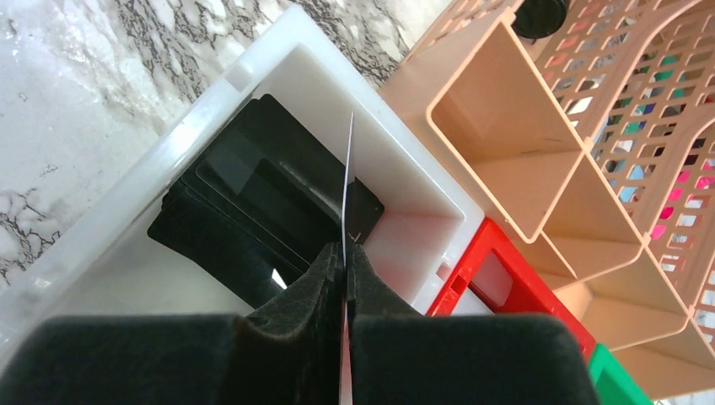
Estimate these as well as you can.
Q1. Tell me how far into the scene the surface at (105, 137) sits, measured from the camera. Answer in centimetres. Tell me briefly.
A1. Roughly 16.7 cm.

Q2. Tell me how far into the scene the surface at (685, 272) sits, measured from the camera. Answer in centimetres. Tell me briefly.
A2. Roughly 26.3 cm.

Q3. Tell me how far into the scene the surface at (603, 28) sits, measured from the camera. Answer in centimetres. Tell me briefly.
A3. Roughly 26.5 cm.

